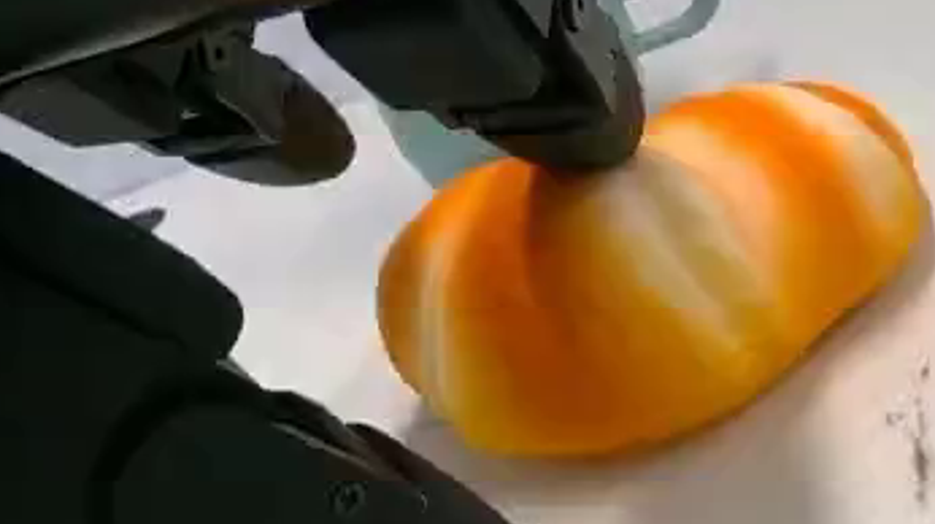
Operator: Could a parallel gripper set to 9 cm close around the bread? Yes or no?
Robot: yes
Operator: Estimate the physical length of the bread from the picture. [centimetres]
Robot: 10
